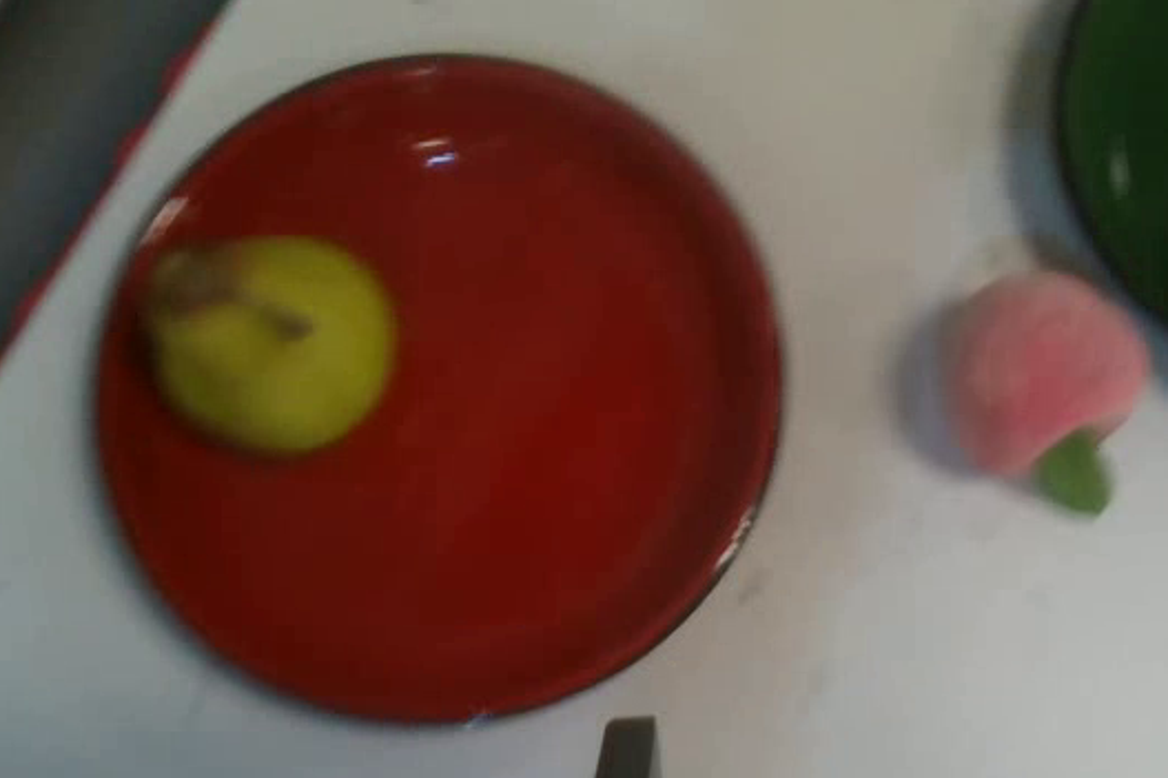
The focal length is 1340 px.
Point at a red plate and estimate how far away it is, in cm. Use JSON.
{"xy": [504, 497], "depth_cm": 49.7}
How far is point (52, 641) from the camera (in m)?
0.479
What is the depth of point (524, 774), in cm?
48.7
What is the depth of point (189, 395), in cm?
46.4
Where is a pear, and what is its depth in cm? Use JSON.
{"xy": [273, 340], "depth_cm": 45.4}
